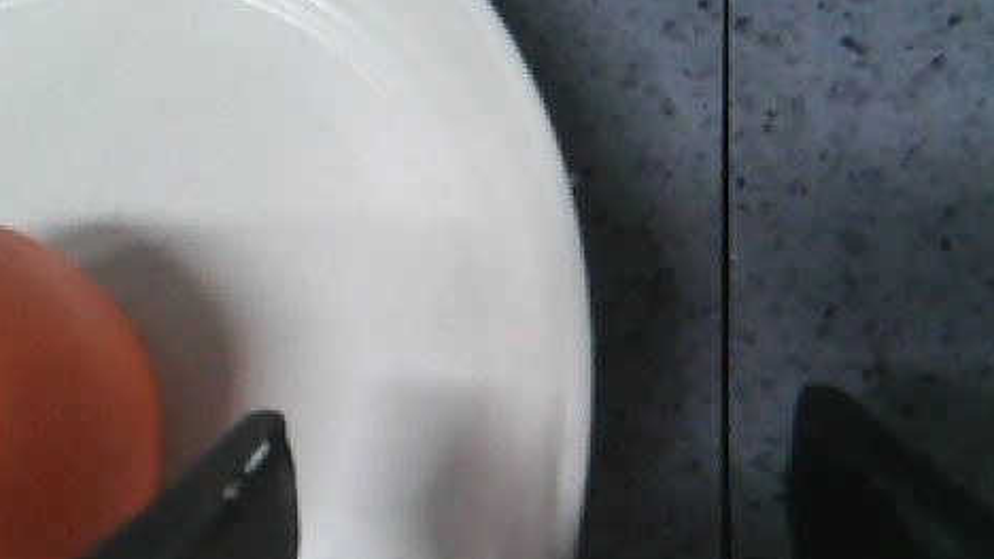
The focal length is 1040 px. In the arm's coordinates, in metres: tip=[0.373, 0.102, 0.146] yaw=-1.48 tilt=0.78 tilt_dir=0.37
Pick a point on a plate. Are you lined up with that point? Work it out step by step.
Plate: pixel (164, 45)
Where the gripper would land if lowered vertically: (567, 482)
Error right in the image ≈ -0.075 m
Error up in the image ≈ 0.079 m
Image right, in the arm's axes = (cos(yaw), sin(yaw)) = (cos(-1.48), sin(-1.48)) = (0.091, -0.996)
Image up, in the arm's axes = (-sin(yaw), cos(yaw)) = (0.996, 0.091)
Move = error right × image right + error up × image up = -0.075 × (0.091, -0.996) + 0.079 × (0.996, 0.091) = (0.072, 0.082) m
New position = tip + move = (0.373, 0.102) + (0.072, 0.082) = (0.445, 0.184) m
Distance to move = √(0.072² + 0.082²) = 0.109 m
Lined up (within 0.02 m)? 0.109 ≥ 0.02, so no
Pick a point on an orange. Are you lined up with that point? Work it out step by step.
Orange: pixel (9, 387)
Where the gripper would land if lowered vertically: (567, 482)
Error right in the image ≈ -0.061 m
Error up in the image ≈ 0.012 m
Image right, in the arm's axes = (cos(yaw), sin(yaw)) = (cos(-1.48), sin(-1.48)) = (0.091, -0.996)
Image up, in the arm's axes = (-sin(yaw), cos(yaw)) = (0.996, 0.091)
Move = error right × image right + error up × image up = -0.061 × (0.091, -0.996) + 0.012 × (0.996, 0.091) = (0.006, 0.062) m
New position = tip + move = (0.373, 0.102) + (0.006, 0.062) = (0.379, 0.164) m
Distance to move = √(0.006² + 0.062²) = 0.062 m
Lined up (within 0.02 m)? 0.062 ≥ 0.02, so no
